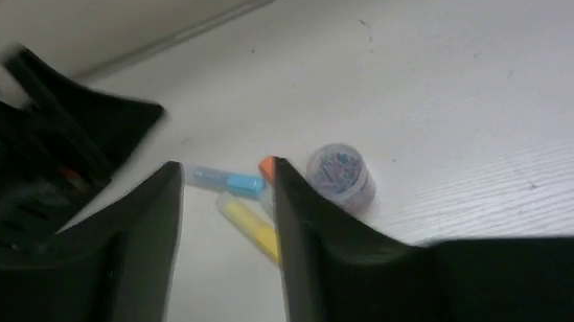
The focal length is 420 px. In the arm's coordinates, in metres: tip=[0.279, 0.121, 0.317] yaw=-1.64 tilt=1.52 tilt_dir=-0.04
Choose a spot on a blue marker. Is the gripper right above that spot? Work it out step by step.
Blue marker: at (245, 185)
Spot straight below the gripper: (390, 315)
Offset right in the picture: about -0.132 m
Offset up in the picture: about 0.150 m
Picture right, in the arm's axes = (cos(yaw), sin(yaw)) = (cos(-1.64), sin(-1.64)) = (-0.069, -0.998)
Picture up, in the arm's axes = (-sin(yaw), cos(yaw)) = (0.998, -0.069)
Move = offset right * picture right + offset up * picture up = -0.132 * (-0.069, -0.998) + 0.150 * (0.998, -0.069) = (0.159, 0.121) m
Goal = tip + move = (0.279, 0.121) + (0.159, 0.121) = (0.438, 0.242) m
Length of the move = sqrt(0.159^2 + 0.121^2) = 0.200 m
Lined up (within 0.02 m)? 0.200 >= 0.02, so no
